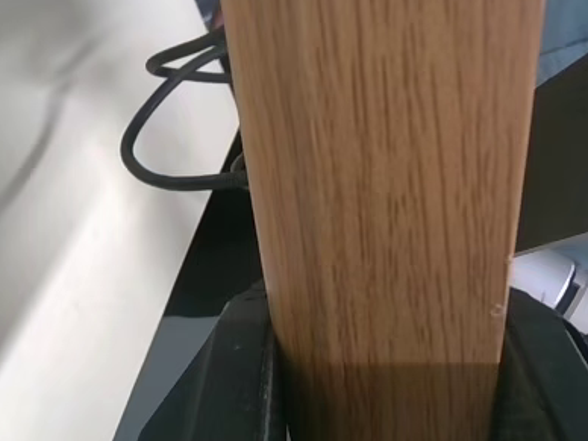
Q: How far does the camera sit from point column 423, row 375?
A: 7.0cm.
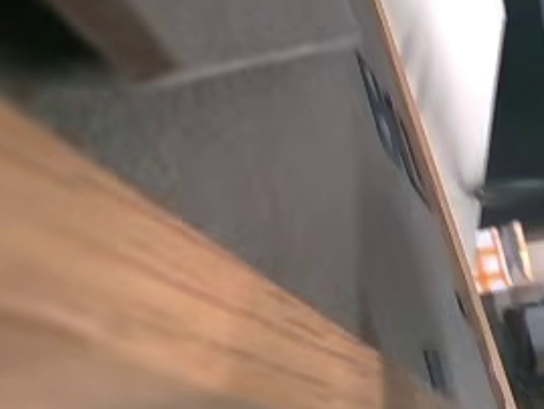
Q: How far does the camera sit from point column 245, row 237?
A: 7.3cm.
